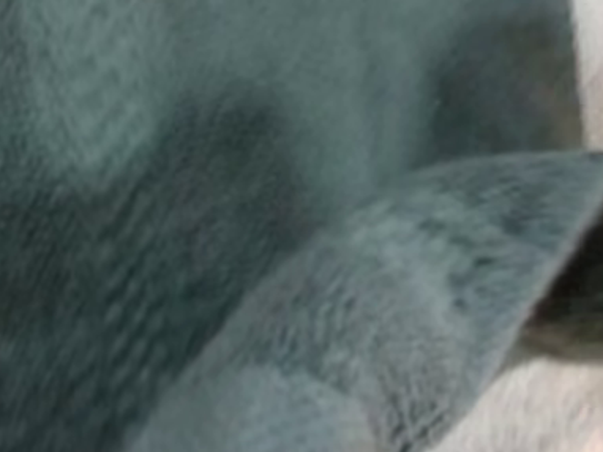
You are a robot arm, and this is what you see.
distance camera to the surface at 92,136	18.2 cm.
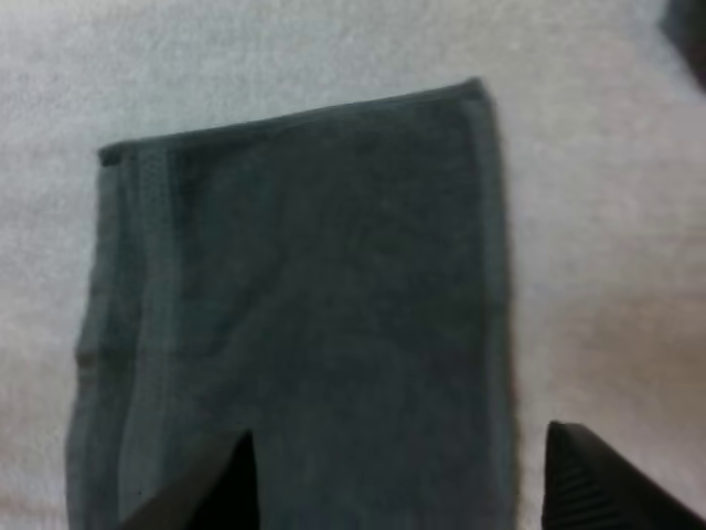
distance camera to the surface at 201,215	45.2 cm.
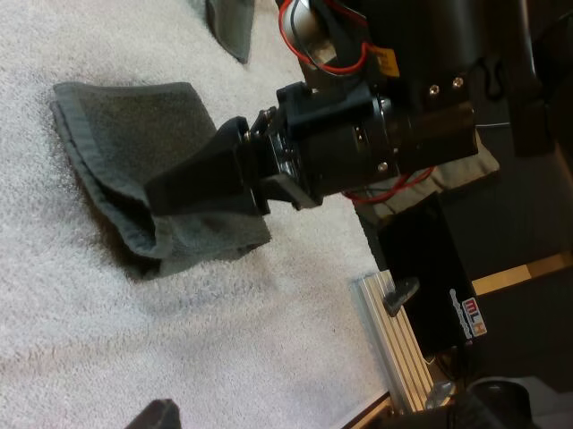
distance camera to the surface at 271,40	64.7 cm.
